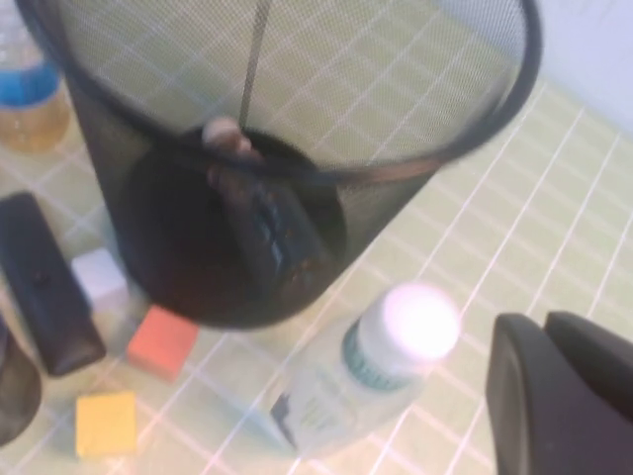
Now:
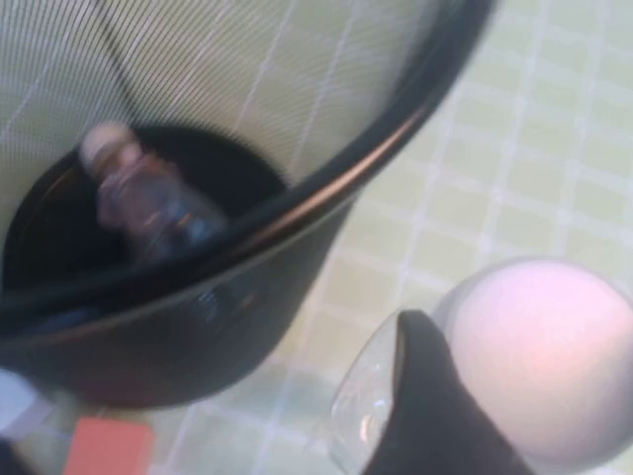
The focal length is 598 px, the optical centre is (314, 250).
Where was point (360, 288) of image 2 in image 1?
[370, 293]
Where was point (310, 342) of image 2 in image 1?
[323, 318]
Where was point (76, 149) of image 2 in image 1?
[191, 131]
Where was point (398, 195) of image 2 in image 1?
[415, 237]
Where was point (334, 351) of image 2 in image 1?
[339, 330]
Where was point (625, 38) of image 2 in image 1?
out of view
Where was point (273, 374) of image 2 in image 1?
[290, 331]
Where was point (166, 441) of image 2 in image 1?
[201, 352]
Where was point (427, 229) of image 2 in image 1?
[430, 267]
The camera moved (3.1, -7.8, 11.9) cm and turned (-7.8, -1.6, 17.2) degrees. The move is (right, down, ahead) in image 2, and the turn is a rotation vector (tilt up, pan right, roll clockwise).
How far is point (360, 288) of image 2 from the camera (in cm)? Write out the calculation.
In image 1: (370, 293)
Lens distortion: small
Corrected for the turn = (370, 293) rotated by (7.8, 1.6, -17.2) degrees = (385, 192)
Shift in y = 192 - 288 = -96 px
Pixels from centre = 192 - 250 = -58 px
Depth = (focal length * move down - pixels from centre * move ahead) / shift = (598 * (-7.8) - (-58) * 11.9) / (-96) = (-4664.4 - (-690.2)) / (-96) = -3974.2 / (-96) = 41.4 cm
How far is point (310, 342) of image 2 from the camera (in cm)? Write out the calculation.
In image 1: (323, 318)
Lens distortion: small
Corrected for the turn = (323, 318) rotated by (7.8, 1.6, -17.2) degrees = (347, 229)
Shift in y = 229 - 342 = -113 px
Pixels from centre = 229 - 250 = -21 px
Depth = (focal length * move down - pixels from centre * move ahead) / shift = (598 * (-7.8) - (-21) * 11.9) / (-113) = (-4664.4 - (-249.9)) / (-113) = -4414.5 / (-113) = 39.1 cm
